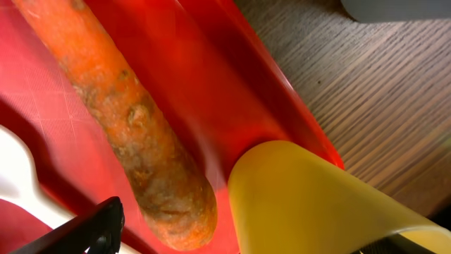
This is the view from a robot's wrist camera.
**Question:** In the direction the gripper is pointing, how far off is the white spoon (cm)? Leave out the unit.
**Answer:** 1

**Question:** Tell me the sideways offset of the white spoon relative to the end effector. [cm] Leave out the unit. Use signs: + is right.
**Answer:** -9

